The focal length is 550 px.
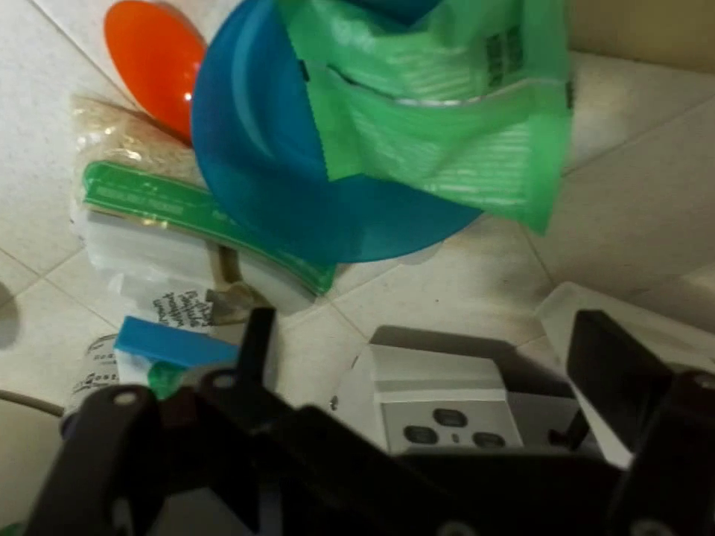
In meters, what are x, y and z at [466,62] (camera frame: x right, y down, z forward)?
(0.032, -0.062, 0.167)

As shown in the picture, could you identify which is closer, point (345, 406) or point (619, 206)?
point (619, 206)

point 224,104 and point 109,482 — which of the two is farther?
point 224,104

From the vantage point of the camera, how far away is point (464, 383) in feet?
0.989

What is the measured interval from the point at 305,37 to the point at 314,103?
34mm

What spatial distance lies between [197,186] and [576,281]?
221 mm

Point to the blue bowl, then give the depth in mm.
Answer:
(276, 183), 238 mm

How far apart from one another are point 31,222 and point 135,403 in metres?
0.194

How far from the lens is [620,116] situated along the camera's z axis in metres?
0.255

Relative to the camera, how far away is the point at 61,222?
254 millimetres

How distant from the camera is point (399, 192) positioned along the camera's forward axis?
243 mm

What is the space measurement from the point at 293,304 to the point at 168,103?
0.318 ft

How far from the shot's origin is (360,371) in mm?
307

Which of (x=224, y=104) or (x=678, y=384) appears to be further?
(x=224, y=104)

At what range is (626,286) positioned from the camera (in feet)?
1.086

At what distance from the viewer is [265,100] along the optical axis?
0.740ft

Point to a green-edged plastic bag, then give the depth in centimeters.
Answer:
(155,195), 20.7 centimeters

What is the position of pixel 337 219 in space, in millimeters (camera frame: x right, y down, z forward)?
(-9, -21, 242)

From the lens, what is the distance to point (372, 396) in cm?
28.2
